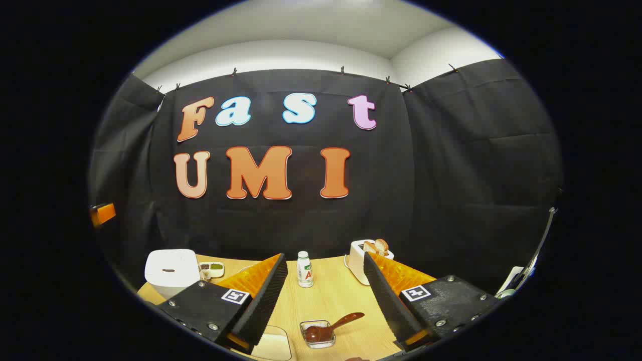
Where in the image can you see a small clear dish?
[318,335]

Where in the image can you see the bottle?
[304,269]

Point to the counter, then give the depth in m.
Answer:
[326, 301], 0.420 m

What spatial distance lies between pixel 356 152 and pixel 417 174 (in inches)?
18.07

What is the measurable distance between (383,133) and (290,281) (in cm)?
110.6

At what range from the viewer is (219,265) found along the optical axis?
0.599 metres

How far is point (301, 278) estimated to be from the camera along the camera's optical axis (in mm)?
507

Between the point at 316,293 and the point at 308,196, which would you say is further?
the point at 308,196

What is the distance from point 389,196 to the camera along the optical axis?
94.3cm

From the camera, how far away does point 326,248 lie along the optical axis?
877 millimetres

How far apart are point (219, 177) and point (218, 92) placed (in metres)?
0.680

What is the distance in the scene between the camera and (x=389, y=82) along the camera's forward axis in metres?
1.035

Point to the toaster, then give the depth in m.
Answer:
[358,259], 0.563 m

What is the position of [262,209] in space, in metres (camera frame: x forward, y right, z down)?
(0.803, -0.321, 0.150)

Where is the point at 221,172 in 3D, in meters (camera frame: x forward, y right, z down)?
(0.767, -0.564, -0.074)

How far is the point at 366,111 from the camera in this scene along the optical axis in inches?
37.15

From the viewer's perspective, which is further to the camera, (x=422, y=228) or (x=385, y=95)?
(x=385, y=95)

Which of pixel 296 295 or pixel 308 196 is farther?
pixel 308 196

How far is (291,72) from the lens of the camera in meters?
0.815

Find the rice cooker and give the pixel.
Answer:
(171, 272)

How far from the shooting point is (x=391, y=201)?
3.091ft

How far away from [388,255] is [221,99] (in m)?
1.318
